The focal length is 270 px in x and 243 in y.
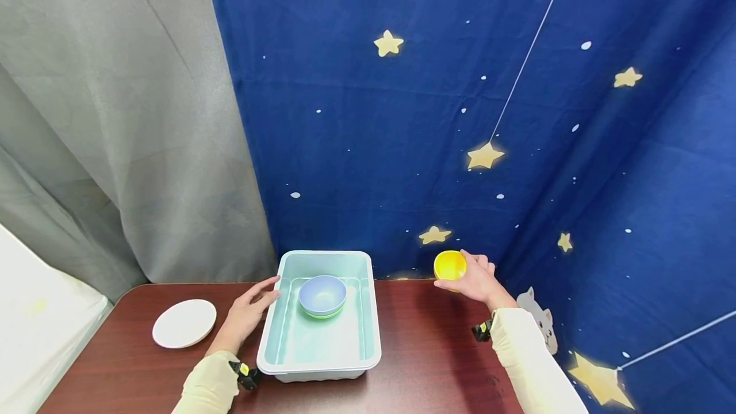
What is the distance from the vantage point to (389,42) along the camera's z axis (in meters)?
0.376

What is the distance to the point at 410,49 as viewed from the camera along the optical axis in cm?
38.4

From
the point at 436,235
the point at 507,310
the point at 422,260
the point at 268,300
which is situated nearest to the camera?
the point at 507,310

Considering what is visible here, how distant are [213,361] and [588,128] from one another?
79.2 centimetres

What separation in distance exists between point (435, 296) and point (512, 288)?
219mm

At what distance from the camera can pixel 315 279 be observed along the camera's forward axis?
665mm

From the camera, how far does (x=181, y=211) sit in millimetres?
547

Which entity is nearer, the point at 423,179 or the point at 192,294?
the point at 423,179

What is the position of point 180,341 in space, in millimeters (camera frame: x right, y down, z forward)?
(-391, 301, 545)

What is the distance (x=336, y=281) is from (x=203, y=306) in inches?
11.62

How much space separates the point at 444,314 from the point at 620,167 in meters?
0.516

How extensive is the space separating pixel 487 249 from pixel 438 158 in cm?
36.9

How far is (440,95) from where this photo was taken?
0.431 meters

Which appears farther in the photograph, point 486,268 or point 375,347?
point 486,268

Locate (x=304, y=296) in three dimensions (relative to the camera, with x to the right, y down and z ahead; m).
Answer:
(-0.165, 0.235, 0.638)

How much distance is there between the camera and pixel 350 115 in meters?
0.439

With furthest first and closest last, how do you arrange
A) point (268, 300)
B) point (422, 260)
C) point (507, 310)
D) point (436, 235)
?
point (422, 260)
point (436, 235)
point (268, 300)
point (507, 310)

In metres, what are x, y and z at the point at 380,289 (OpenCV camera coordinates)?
(0.016, 0.259, 0.757)

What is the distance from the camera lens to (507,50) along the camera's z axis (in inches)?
15.66

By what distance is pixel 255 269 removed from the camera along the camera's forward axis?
2.253 ft

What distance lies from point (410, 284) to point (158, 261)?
64.1 cm

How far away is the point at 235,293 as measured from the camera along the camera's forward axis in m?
0.695

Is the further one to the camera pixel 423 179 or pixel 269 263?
pixel 269 263
